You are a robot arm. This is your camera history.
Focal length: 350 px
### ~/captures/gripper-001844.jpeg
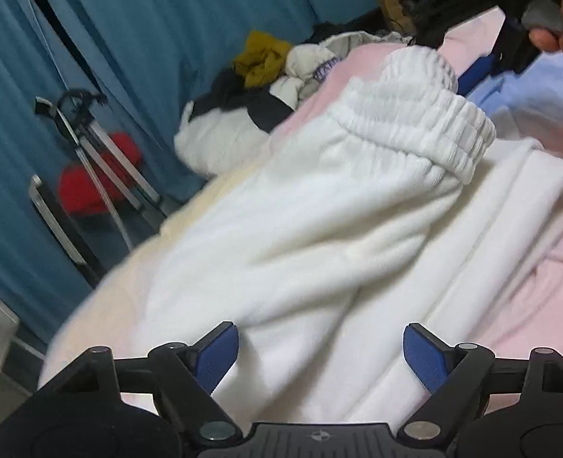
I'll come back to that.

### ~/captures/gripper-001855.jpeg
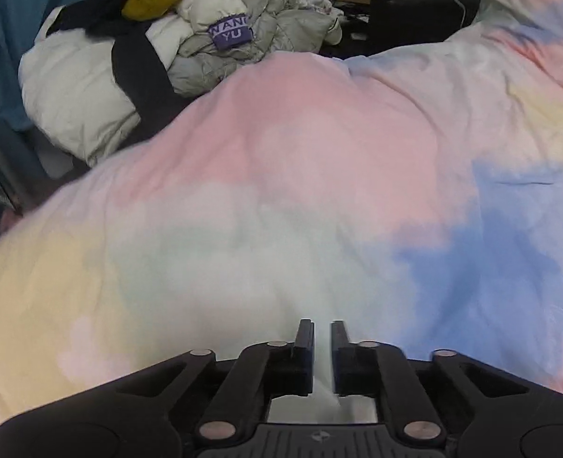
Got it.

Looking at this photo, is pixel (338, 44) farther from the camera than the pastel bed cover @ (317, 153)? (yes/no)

yes

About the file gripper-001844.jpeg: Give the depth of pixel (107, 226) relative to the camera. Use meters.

around 1.41 m

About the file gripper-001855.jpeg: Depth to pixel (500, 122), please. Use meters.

around 0.41 m

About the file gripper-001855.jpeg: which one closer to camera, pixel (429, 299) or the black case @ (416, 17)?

pixel (429, 299)

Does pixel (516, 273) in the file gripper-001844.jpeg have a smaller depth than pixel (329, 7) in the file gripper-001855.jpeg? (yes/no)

yes

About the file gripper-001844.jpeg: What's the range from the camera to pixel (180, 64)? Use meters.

around 1.36 m

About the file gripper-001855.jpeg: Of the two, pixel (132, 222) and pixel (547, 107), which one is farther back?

pixel (547, 107)

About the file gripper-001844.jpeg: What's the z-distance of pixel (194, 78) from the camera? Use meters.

around 1.40 m

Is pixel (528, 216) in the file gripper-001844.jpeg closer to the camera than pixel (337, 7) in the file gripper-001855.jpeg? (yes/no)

yes

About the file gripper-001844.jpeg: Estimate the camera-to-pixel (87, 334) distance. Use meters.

around 0.42 m

